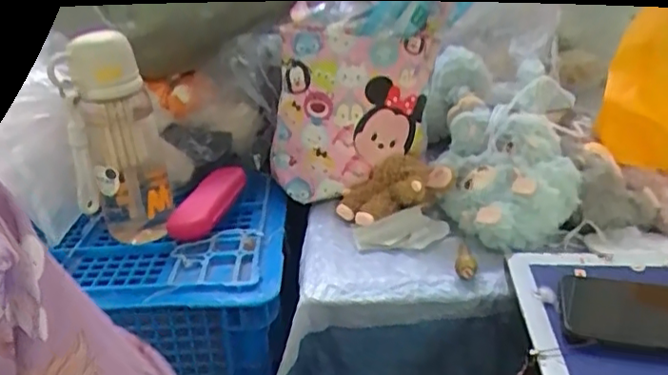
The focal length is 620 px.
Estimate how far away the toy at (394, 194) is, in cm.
71.7
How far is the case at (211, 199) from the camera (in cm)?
71.7
